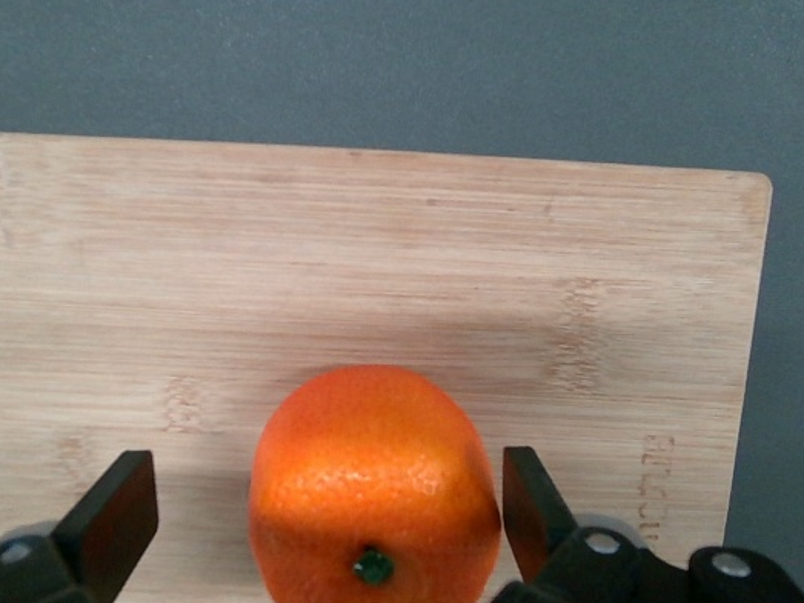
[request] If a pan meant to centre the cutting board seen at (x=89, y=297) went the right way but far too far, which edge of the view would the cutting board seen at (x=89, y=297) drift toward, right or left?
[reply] right
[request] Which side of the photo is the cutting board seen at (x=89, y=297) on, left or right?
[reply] left
